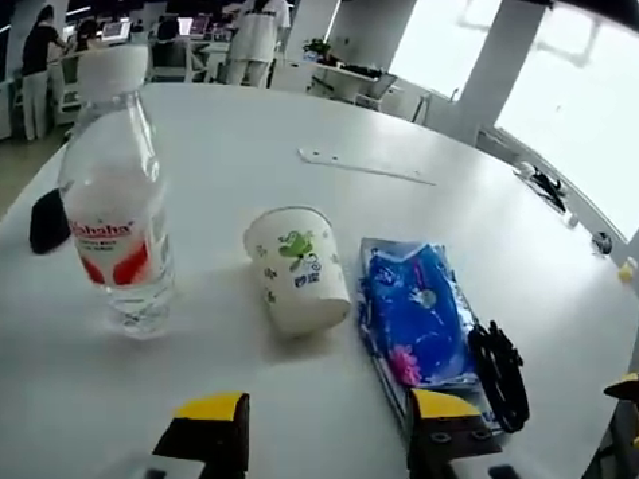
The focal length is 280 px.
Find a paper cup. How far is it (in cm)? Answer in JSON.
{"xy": [288, 241], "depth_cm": 19.3}
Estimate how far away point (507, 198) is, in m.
0.731
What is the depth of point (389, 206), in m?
0.403
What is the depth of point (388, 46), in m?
3.707
